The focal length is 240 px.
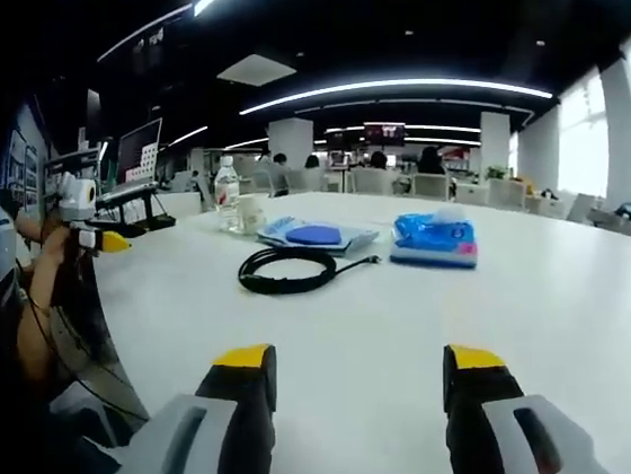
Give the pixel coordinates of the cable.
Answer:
(289, 269)

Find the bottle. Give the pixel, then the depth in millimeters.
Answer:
(229, 195), 544 millimeters

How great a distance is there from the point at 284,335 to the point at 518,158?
21.894 ft

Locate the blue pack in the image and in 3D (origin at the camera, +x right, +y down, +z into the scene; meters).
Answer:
[307, 237], at (-0.015, 0.001, 0.432)

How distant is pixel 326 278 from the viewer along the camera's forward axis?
0.28 metres

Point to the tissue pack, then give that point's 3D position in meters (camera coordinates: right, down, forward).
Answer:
[433,242], at (0.165, 0.007, 0.309)

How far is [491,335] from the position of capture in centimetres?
15.8

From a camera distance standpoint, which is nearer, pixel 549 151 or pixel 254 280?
pixel 254 280

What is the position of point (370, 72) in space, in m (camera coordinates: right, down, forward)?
(0.852, -2.977, 3.496)

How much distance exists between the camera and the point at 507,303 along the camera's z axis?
0.657ft

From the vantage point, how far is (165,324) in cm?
20.4

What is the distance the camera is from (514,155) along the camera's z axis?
4207mm

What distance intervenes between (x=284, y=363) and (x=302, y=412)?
0.05 meters

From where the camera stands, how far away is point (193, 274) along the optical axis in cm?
32.4

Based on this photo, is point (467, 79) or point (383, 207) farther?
point (467, 79)

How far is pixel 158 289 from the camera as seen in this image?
0.908ft

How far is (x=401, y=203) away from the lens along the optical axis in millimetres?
935

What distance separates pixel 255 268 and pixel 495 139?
6.31 m

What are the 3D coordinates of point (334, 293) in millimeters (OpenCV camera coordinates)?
(20, 64, 263)

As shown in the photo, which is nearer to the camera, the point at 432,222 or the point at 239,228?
the point at 432,222

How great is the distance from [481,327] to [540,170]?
5556 millimetres

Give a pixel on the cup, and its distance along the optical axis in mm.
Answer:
(251, 213), 496 mm
